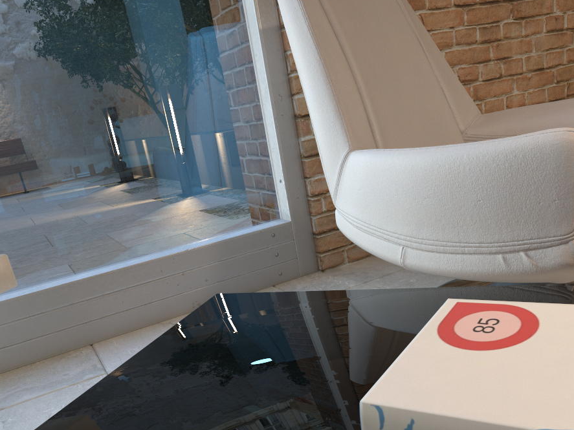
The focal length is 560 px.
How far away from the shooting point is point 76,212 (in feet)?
6.17

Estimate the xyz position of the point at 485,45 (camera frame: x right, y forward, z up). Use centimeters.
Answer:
(82, 248, 69)

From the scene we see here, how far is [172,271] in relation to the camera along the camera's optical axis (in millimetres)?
1979

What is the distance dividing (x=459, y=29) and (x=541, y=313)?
2.04 metres

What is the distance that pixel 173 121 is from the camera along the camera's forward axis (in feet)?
6.59

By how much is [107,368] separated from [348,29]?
3.95ft

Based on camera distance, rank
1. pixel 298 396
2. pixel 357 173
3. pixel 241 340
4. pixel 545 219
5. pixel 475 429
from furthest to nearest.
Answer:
pixel 357 173 → pixel 545 219 → pixel 241 340 → pixel 298 396 → pixel 475 429

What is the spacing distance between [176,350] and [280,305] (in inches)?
7.8

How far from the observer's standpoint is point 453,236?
44.9 inches

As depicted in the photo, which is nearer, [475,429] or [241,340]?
[475,429]

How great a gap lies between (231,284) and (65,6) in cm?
102

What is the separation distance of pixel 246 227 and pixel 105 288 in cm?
57

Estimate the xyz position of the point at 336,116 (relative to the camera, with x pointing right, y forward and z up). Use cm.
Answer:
(13, 154, 25)

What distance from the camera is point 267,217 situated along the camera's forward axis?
2202 mm

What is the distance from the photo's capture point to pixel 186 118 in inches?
79.8

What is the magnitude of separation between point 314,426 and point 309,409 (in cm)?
4

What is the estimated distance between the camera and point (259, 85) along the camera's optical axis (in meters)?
2.14

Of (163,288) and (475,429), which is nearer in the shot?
(475,429)

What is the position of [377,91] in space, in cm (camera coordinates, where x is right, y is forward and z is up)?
(26, 167, 34)

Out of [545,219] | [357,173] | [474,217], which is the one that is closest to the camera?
[545,219]

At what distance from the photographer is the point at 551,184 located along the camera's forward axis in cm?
98

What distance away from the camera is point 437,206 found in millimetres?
1163

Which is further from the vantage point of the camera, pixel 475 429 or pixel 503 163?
pixel 503 163
